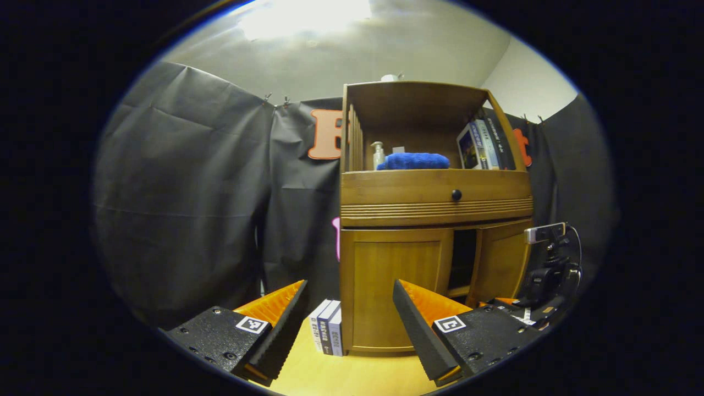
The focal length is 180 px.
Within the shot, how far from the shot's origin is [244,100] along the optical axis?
62.5 cm

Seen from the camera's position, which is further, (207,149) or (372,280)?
(207,149)

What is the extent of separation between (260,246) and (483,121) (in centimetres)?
106.3

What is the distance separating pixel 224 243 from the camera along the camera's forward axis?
47.0cm

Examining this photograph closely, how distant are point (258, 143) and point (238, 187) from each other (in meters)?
0.294

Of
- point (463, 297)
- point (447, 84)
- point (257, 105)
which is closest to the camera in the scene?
point (463, 297)

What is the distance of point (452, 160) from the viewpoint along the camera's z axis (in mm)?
697

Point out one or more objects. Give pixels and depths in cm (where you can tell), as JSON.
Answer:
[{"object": "pump bottle", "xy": [378, 155], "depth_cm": 65.3}, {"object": "pale wooden counter", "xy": [352, 377]}, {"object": "brown wooden double-door shoe cabinet", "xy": [434, 220], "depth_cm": 36.4}, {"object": "blue folded towel", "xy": [415, 160], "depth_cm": 42.9}]

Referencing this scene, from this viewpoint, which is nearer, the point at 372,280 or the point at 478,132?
the point at 372,280

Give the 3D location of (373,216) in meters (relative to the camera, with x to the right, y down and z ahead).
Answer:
(0.047, 0.043, 0.395)

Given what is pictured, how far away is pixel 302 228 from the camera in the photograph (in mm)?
739

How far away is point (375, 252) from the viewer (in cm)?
38.0

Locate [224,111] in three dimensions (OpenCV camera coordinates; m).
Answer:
(-0.555, -0.432, 0.517)

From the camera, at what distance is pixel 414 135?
75.2 cm

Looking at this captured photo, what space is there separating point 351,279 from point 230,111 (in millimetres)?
879

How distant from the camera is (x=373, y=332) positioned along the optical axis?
1.194ft

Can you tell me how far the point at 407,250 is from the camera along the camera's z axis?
36.8 centimetres

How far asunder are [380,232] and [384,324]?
30.6cm
